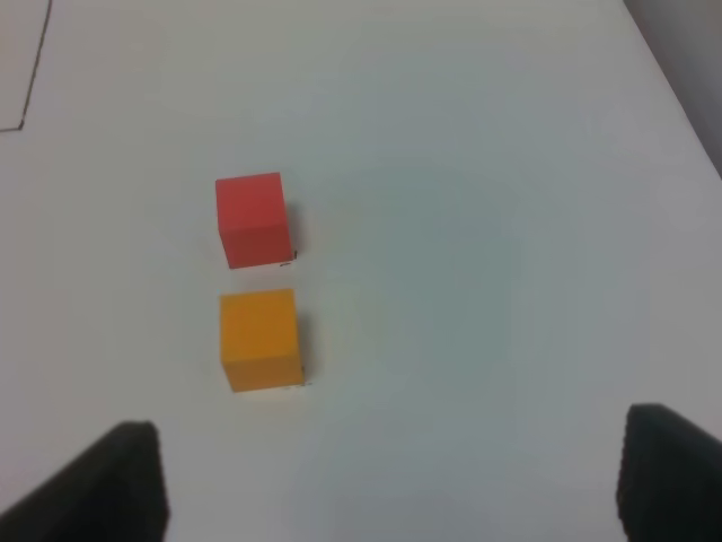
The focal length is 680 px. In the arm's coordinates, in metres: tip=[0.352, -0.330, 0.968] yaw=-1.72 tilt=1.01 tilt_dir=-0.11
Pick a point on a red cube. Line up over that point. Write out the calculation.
Red cube: pixel (251, 218)
Spot straight below the gripper: below the image
Offset right in the image: about -0.080 m
Offset up in the image: about 0.215 m
Image right, in the arm's axes = (cos(yaw), sin(yaw)) = (cos(-1.72), sin(-1.72)) = (-0.149, -0.989)
Image up, in the arm's axes = (-sin(yaw), cos(yaw)) = (0.989, -0.149)
Move = offset right * image right + offset up * image up = -0.080 * (-0.149, -0.989) + 0.215 * (0.989, -0.149) = (0.225, 0.047) m
Target = tip + move = (0.352, -0.330) + (0.225, 0.047) = (0.577, -0.283) m
Length of the move = sqrt(0.225^2 + 0.047^2) = 0.230 m
Already lined up (within 0.02 m)? 0.230 >= 0.02, so no
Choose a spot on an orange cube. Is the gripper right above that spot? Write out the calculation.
Orange cube: pixel (261, 337)
Spot straight below the gripper: below the image
Offset right in the image: about -0.068 m
Offset up in the image: about 0.135 m
Image right, in the arm's axes = (cos(yaw), sin(yaw)) = (cos(-1.72), sin(-1.72)) = (-0.149, -0.989)
Image up, in the arm's axes = (-sin(yaw), cos(yaw)) = (0.989, -0.149)
Move = offset right * image right + offset up * image up = -0.068 * (-0.149, -0.989) + 0.135 * (0.989, -0.149) = (0.144, 0.047) m
Target = tip + move = (0.352, -0.330) + (0.144, 0.047) = (0.496, -0.283) m
Length of the move = sqrt(0.144^2 + 0.047^2) = 0.151 m
Lined up (within 0.02 m)? 0.151 >= 0.02, so no
